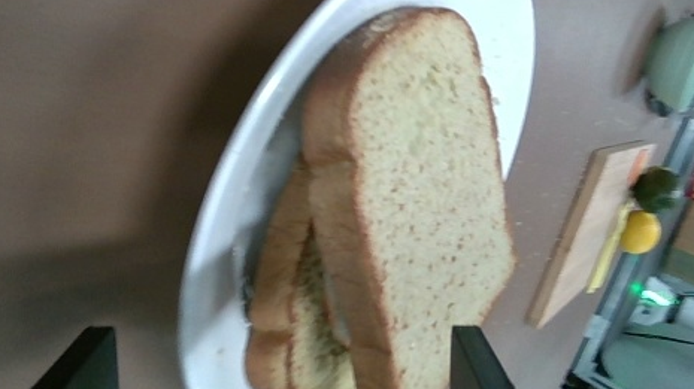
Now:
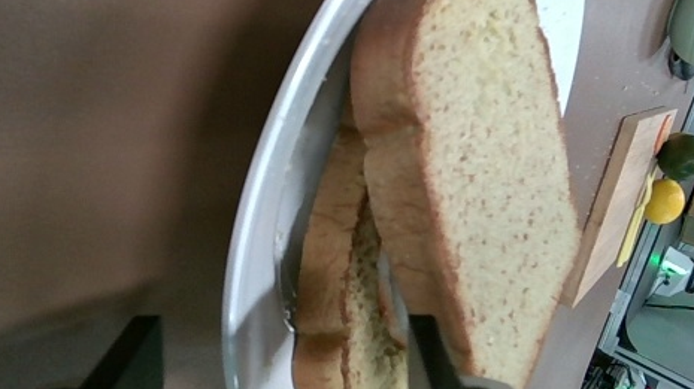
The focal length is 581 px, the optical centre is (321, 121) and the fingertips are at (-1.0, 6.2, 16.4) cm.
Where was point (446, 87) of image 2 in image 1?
[382, 130]
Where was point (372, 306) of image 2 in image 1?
[318, 310]
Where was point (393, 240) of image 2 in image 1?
[330, 255]
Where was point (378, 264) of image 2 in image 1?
[324, 274]
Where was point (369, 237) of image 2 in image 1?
[316, 250]
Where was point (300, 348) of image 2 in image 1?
[252, 341]
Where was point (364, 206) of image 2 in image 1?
[312, 223]
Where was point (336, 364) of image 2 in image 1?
[280, 357]
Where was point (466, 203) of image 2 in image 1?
[395, 227]
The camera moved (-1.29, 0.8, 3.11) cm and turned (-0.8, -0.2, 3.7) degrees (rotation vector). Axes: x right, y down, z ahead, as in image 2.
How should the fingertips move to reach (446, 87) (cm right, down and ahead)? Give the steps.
In image 1: (382, 130)
Lens distortion: small
With the camera's turn undone = (382, 130) rotated by (0.8, 0.2, -3.7) degrees = (384, 118)
Shift in x = 384 - 446 = -62 px
Pixels from centre = 384 - 321 = 63 px
Depth = (focal length · move right - pixels from centre · move ahead) / shift = (581 · (-1.29) - 63 · 3.11) / (-62) = (-749.49 - 195.93) / (-62) = -945.42 / (-62) = 15.2 cm
Right of the camera = (x - centre x) · depth / focal length = (446 - 321) · 15.2 / 581 = 3.3 cm
Down from the camera = (y - centre y) · depth / focal length = (87 - 121) · 15.2 / 581 = -0.9 cm
From the fingertips = (right, down, depth) - fingertips = (3.3, -0.9, 15.2) - (-1.0, 6.2, 16.4) = (4.3, -7.1, -1.2) cm
Between the fingers? no
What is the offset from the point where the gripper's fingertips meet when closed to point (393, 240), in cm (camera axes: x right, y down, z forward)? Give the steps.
In image 1: (330, 255)
Lens distortion: small
With the camera's turn undone = (330, 255) rotated by (0.8, 0.2, -3.7) degrees = (340, 246)
Shift in x = 340 - 393 = -53 px
Pixels from centre = 340 - 321 = 19 px
Depth = (focal length · move right - pixels from centre · move ahead) / shift = (581 · (-1.29) - 19 · 3.11) / (-53) = (-749.49 - 59.09) / (-53) = -808.58 / (-53) = 15.3 cm
Right of the camera = (x - centre x) · depth / focal length = (393 - 321) · 15.3 / 581 = 1.9 cm
Down from the camera = (y - centre y) · depth / focal length = (240 - 121) · 15.3 / 581 = 3.1 cm
From the fingertips = (right, down, depth) - fingertips = (1.9, 3.1, 15.3) - (-1.0, 6.2, 16.4) = (2.9, -3.1, -1.1) cm
Between the fingers? no
